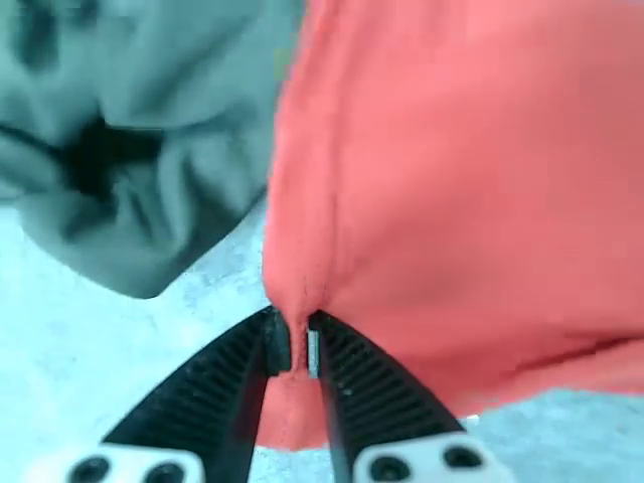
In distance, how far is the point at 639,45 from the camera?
137 millimetres

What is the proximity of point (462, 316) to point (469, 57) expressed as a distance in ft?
0.288

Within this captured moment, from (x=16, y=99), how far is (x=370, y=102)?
0.323 ft

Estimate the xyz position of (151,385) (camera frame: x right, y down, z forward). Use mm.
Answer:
(-67, 63, 194)

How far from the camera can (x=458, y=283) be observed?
0.164 m

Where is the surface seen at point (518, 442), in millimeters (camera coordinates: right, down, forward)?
(93, 91, 206)

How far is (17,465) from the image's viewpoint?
8.37 inches

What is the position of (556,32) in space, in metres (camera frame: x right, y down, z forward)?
(0.073, -0.061, 0.137)

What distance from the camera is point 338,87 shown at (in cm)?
14.2

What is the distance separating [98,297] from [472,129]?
0.150 metres

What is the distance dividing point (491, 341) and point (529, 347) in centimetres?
1.5

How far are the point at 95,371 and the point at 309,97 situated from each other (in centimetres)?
14.4

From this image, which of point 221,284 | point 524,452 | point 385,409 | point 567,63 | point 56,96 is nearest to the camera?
point 385,409

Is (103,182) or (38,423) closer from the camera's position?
(103,182)

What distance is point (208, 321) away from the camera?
18.2 centimetres

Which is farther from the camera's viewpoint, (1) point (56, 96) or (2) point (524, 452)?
(2) point (524, 452)

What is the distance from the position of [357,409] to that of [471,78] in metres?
0.107

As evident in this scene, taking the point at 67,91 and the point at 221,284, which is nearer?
the point at 67,91

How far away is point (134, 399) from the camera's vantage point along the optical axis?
0.197m

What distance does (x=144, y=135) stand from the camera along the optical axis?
0.142 m

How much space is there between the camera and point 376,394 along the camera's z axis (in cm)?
9.1

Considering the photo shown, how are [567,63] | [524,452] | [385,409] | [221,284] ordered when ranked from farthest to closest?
1. [524,452]
2. [221,284]
3. [567,63]
4. [385,409]

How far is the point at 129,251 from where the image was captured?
0.419ft
